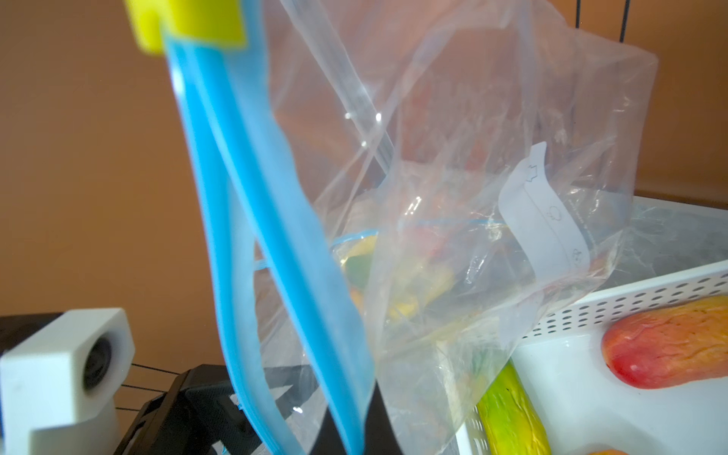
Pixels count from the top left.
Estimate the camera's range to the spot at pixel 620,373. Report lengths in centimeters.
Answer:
24.1 cm.
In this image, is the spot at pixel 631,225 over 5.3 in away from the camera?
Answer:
Yes.
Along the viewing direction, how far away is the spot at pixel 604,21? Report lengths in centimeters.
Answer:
24.7 cm.
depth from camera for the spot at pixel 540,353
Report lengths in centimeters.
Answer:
30.3 cm.
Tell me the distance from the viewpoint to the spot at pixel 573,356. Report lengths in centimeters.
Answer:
28.7 cm.
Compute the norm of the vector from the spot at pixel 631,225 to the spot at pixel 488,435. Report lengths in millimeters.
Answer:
301 mm.
